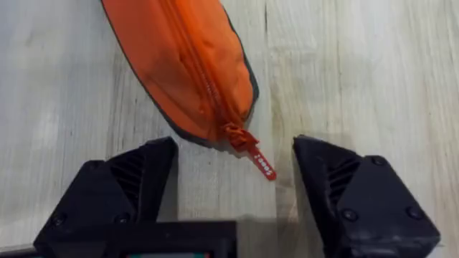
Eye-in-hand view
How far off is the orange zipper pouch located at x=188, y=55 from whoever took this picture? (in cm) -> That's 15 cm.
